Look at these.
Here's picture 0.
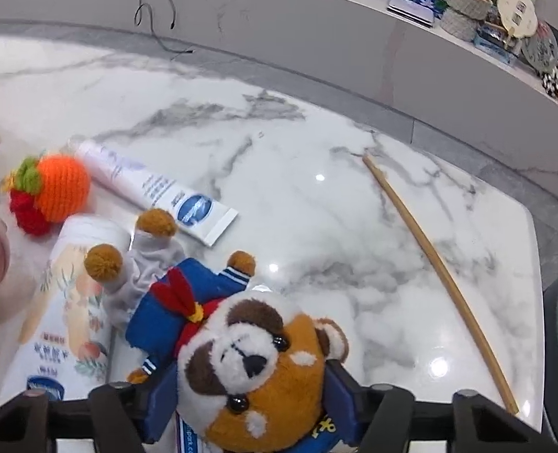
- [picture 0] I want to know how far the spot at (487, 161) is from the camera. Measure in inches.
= 45.2
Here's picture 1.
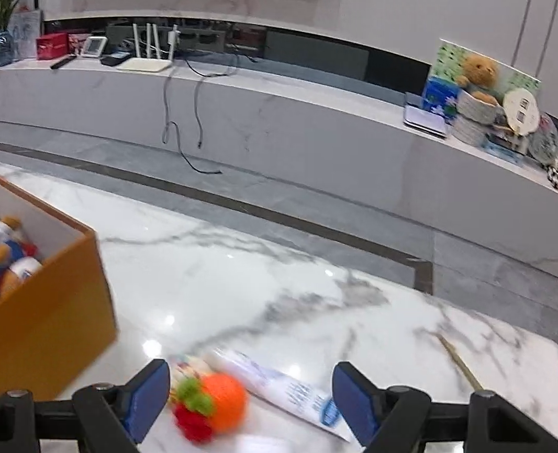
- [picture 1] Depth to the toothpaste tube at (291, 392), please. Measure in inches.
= 11.0
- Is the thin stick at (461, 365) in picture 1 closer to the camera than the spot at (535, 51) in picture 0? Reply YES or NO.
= YES.
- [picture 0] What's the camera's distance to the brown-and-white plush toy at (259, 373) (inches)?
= 4.7
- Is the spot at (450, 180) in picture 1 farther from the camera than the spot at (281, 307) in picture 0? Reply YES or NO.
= YES.
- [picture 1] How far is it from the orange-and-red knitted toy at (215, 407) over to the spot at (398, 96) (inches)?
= 56.3
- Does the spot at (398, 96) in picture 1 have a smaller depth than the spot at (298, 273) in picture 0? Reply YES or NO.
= NO.
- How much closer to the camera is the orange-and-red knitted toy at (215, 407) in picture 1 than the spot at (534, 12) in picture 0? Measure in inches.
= 27.4
